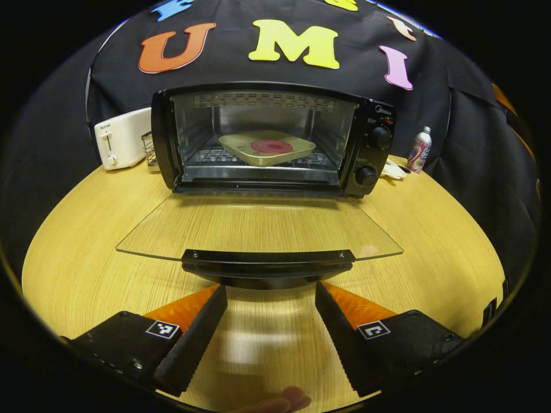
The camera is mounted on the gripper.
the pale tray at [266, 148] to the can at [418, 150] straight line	478 mm.
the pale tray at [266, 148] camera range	295 mm.
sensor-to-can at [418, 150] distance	411 mm.
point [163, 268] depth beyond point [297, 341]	48 mm.
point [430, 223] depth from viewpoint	264 mm.
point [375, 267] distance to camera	193 mm.
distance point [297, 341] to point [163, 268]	165 mm.
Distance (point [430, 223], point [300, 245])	280 mm.
